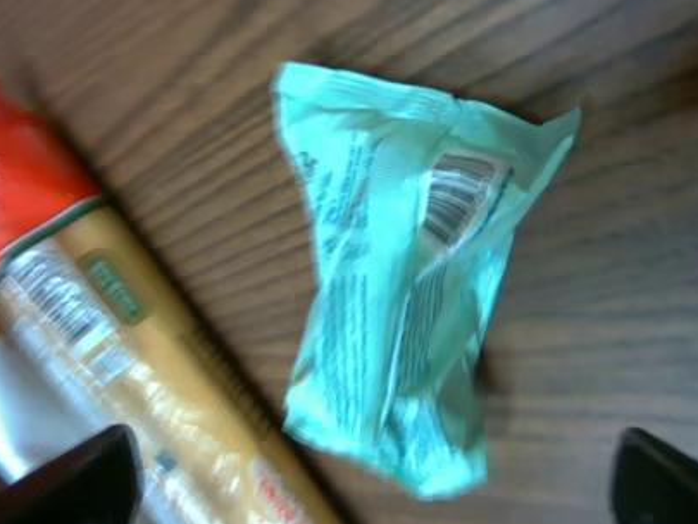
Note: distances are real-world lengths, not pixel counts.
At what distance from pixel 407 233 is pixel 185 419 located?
13.8 centimetres

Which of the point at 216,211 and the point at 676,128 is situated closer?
the point at 676,128

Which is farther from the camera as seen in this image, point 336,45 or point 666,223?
point 336,45

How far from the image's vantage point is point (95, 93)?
0.734 ft

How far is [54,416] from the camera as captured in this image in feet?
0.96

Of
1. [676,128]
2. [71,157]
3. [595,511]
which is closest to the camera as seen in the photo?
[676,128]

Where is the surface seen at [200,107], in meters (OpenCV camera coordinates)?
(-0.053, -0.055, 0.200)

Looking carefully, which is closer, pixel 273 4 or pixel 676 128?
pixel 676 128

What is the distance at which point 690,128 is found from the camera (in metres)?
0.13

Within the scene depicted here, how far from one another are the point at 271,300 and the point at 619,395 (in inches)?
5.02

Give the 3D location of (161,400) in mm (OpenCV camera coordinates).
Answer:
(-75, 56, 228)

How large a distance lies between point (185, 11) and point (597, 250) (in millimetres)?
152

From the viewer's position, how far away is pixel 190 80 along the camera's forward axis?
19.8 cm

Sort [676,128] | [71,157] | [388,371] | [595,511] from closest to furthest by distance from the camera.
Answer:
1. [676,128]
2. [388,371]
3. [595,511]
4. [71,157]

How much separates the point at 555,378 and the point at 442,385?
1.61 inches

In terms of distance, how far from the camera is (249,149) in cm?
19.7

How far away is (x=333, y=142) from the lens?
0.485 feet

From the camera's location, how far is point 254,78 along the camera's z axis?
0.606 ft

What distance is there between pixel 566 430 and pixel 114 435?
0.467ft

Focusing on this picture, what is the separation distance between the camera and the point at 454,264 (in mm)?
146

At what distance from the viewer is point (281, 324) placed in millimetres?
223

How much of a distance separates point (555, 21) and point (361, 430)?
12.8cm

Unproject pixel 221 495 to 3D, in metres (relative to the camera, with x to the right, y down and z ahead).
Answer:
(-0.053, 0.097, 0.235)
